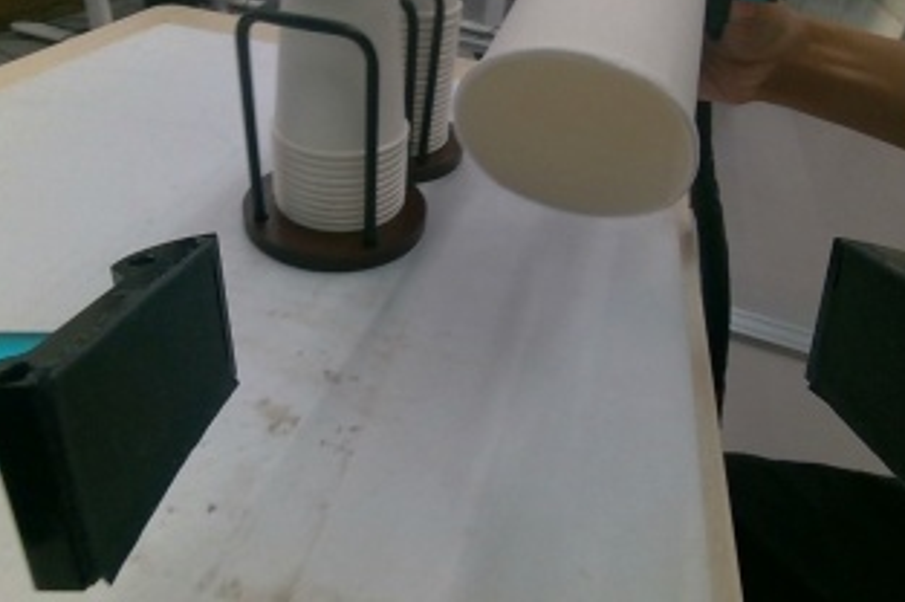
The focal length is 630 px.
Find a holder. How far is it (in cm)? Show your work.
Pixel: (307, 247)
Edge pixels: (324, 18), (336, 270)
Apparent size = √((336 - 324)² + (270 - 18)²) = 252 px
Physical size ≈ 12.7 cm
Distance = focal length × physical size / apparent size = 630 × 12.7 / 252 = 31.8 cm
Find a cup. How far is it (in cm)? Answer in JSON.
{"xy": [608, 56], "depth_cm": 14.9}
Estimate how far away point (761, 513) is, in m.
0.373
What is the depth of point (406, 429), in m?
0.263
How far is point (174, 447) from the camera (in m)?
0.082
